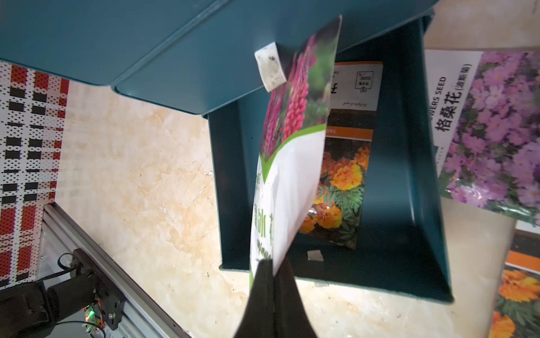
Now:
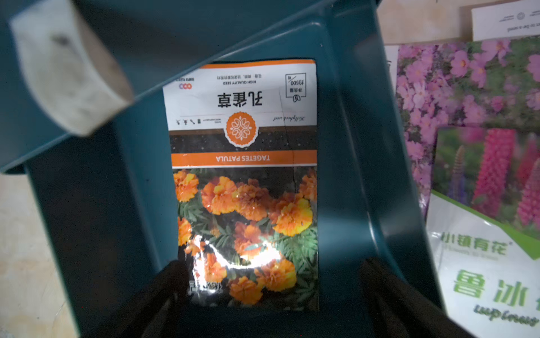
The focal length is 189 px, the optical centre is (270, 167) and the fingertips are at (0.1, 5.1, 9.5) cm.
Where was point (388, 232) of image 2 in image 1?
[424, 200]
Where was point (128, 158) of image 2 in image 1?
[242, 123]
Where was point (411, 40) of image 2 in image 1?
[497, 47]
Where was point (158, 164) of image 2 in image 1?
[258, 129]
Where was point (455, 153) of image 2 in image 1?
[514, 153]
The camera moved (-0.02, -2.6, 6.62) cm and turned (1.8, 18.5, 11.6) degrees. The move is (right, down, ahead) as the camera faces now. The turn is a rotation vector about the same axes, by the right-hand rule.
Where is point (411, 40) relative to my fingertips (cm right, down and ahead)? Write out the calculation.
Match in image 1: (497, 47)
Lens distortion: small
Corrected for the turn = (497, 47) rotated by (-1.8, -18.5, -11.6) degrees = (366, 55)
Parallax in x = 366 - 411 = -45 px
Pixels from centre = 366 - 270 = 96 px
Depth = (focal length × move right - pixels from centre × move ahead) / parallax = (189 × (-0.02) - 96 × 6.62) / (-45) = (-3.78 - 635.52) / (-45) = -639.3 / (-45) = 14.2 cm
Right of the camera ≈ 10.6 cm
Down from the camera ≈ -8.9 cm
Offset = (right, down, depth) - fingertips = (10.6, -8.9, 14.2) - (0.1, 5.1, 9.5) = (10.5, -14.0, 4.7) cm
Between the fingers? no
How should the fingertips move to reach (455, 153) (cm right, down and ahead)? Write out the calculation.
Match in image 1: (514, 153)
Lens distortion: small
Corrected for the turn = (514, 153) rotated by (-1.8, -18.5, -11.6) degrees = (391, 131)
Parallax in x = 391 - 455 = -64 px
Pixels from centre = 391 - 270 = 121 px
Depth = (focal length × move right - pixels from centre × move ahead) / parallax = (189 × (-0.02) - 121 × 6.62) / (-64) = (-3.78 - 801.02) / (-64) = -804.8 / (-64) = 12.6 cm
Right of the camera = (x - centre x) × depth / focal length = (455 - 270) × 12.6 / 189 = 12.3 cm
Down from the camera = (y - centre y) × depth / focal length = (153 - 167) × 12.6 / 189 = -0.9 cm
Offset = (right, down, depth) - fingertips = (12.3, -0.9, 12.6) - (0.1, 5.1, 9.5) = (12.2, -6.0, 3.1) cm
Between the fingers? no
